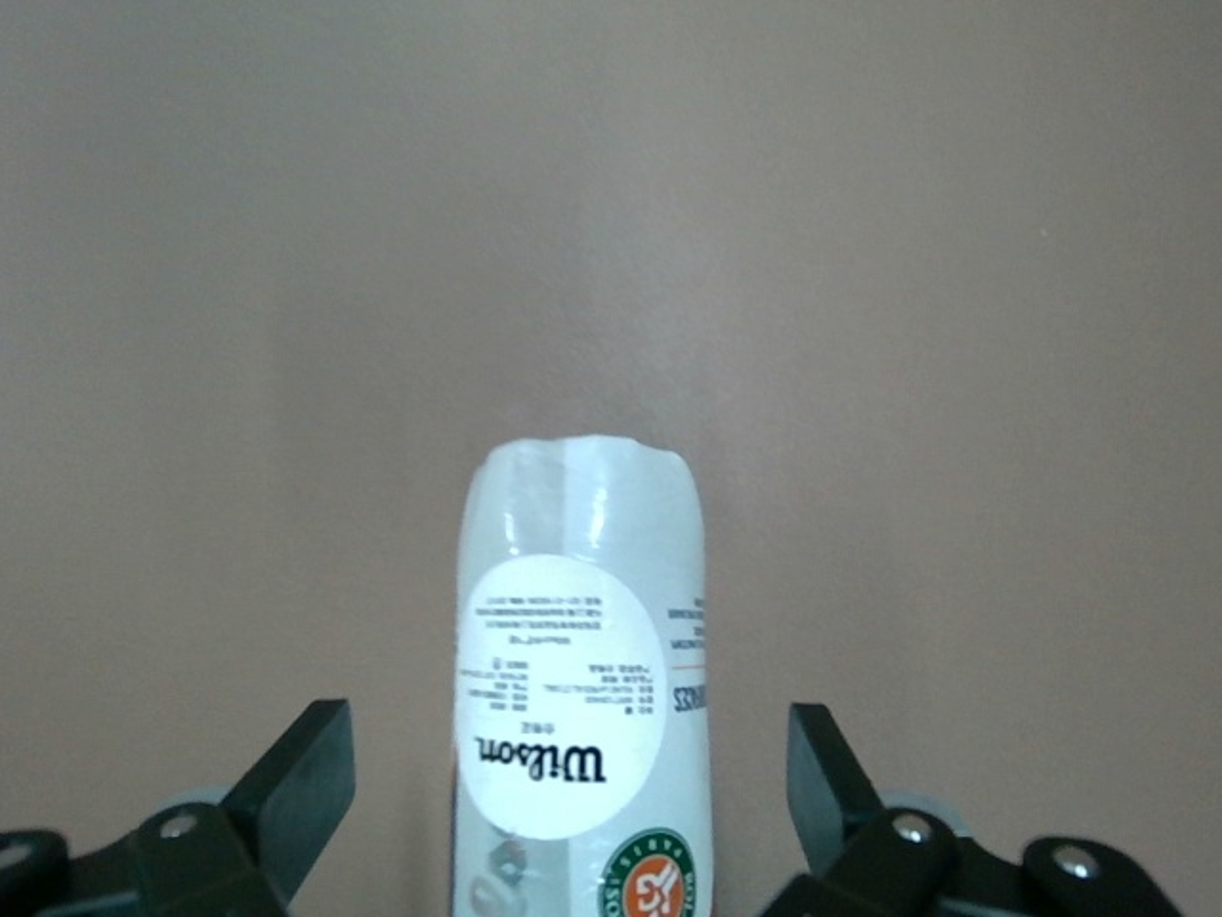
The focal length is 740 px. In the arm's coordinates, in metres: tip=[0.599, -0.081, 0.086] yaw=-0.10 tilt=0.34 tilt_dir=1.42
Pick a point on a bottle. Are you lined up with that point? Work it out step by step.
Bottle: at (583, 812)
Where the gripper would land: (575, 735)
Error right in the picture: about 0.003 m
Error up in the picture: about -0.018 m
Picture right, in the arm's axes = (cos(yaw), sin(yaw)) = (cos(-0.10), sin(-0.10)) = (0.995, -0.100)
Picture up, in the arm's axes = (-sin(yaw), cos(yaw)) = (0.100, 0.995)
Move = error right * picture right + error up * picture up = 0.003 * (0.995, -0.100) + (-0.018) * (0.100, 0.995) = (0.001, -0.018) m
Target = tip + move = (0.599, -0.081) + (0.001, -0.018) = (0.600, -0.099) m
Length of the move = sqrt(0.001^2 + (-0.018)^2) = 0.018 m
Lined up (within 0.02 m)? 0.018 < 0.02, so yes
